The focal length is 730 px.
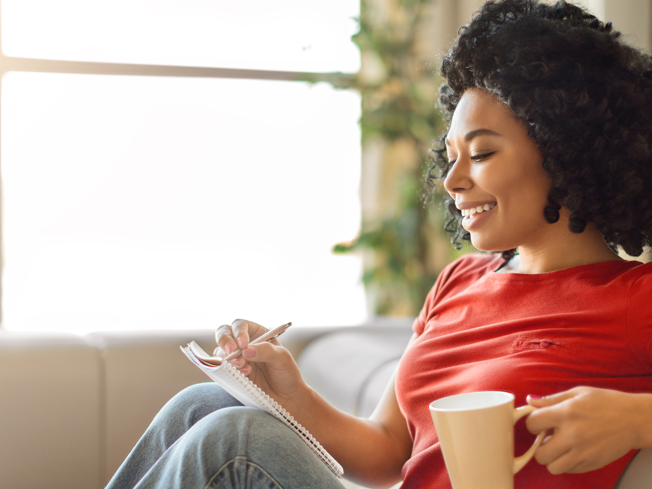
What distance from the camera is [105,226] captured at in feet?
11.2

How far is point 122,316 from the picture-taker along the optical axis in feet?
11.4

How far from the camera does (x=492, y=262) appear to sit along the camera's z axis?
1.29 m

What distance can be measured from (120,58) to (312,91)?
2.97ft

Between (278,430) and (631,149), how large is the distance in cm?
61

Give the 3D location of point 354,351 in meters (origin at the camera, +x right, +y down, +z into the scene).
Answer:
(0.07, 0.26, 1.81)

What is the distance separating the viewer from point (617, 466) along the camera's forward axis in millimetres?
929

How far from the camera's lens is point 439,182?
59.7 inches

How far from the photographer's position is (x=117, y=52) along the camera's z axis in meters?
3.36

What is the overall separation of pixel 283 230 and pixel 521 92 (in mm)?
2620

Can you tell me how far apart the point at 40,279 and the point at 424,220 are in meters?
1.74

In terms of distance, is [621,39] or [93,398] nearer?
[621,39]

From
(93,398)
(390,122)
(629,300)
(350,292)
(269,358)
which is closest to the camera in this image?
(629,300)

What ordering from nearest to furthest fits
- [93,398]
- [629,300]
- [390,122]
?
[629,300] → [93,398] → [390,122]

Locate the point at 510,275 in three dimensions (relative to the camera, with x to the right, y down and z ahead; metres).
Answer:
(0.28, 0.05, 1.11)

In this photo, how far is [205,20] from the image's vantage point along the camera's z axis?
136 inches

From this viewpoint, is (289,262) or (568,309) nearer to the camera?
(568,309)

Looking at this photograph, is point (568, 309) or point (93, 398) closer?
point (568, 309)

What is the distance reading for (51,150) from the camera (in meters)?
3.30

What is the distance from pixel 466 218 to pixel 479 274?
0.16m

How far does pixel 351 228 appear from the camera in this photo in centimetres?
371

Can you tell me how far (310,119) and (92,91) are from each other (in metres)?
1.01

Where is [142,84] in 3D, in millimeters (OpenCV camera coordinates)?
(-841, -735, 3398)
